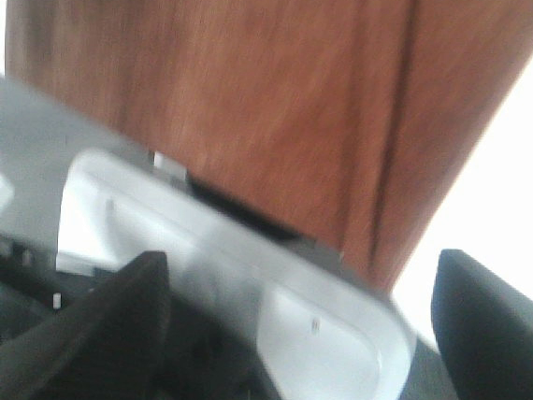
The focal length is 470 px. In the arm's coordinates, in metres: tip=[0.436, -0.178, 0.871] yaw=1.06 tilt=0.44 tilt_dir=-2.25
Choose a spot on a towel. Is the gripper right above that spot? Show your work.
Towel: pixel (280, 78)
Where the gripper would land: (374, 196)
Gap right in the image: about -0.042 m
Gap up in the image: about 0.043 m
Image right, in the arm's axes = (cos(yaw), sin(yaw)) = (cos(1.06), sin(1.06)) = (0.489, 0.872)
Image up, in the arm's axes = (-sin(yaw), cos(yaw)) = (-0.872, 0.489)
Move = gap right * image right + gap up * image up = -0.042 * (0.489, 0.872) + 0.043 * (-0.872, 0.489) = (-0.058, -0.016) m
Goal = tip + move = (0.436, -0.178) + (-0.058, -0.016) = (0.378, -0.194) m
Length of the move = sqrt((-0.058)^2 + (-0.016)^2) = 0.060 m
Lined up (within 0.02 m)? 0.060 >= 0.02, so no
